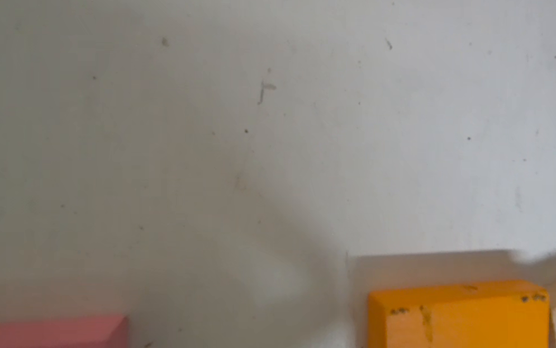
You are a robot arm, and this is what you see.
If I'm looking through this camera, how far away is point <438, 215>? (Unit: cm) A rough figure will do. Spell it out. Answer: Twelve centimetres.
What's the depth of the orange block located at <459, 338> in this frame? (Unit: cm) A rough figure will do. Spell it out. Answer: Ten centimetres.
Can you tell how far point <242, 224> is from the camera? (Unit: cm) A rough figure will do. Spell it out. Answer: Eleven centimetres.
What is the direct line distance between the orange block located at <459, 338> and point <82, 1>? (Unit: cm) A rough figure will do. Spell it out. Answer: Thirteen centimetres.
